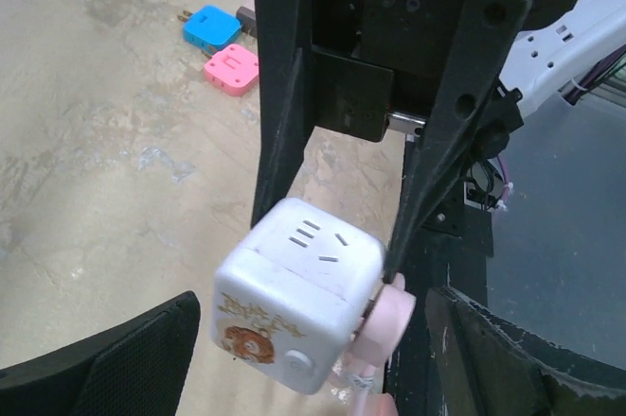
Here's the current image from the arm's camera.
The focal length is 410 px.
* **L/R of the pale pink block at (233,66) w.r.t. gripper:** left
* **the pale pink block at (233,66) depth along approach from the jaw tips:** 396 mm
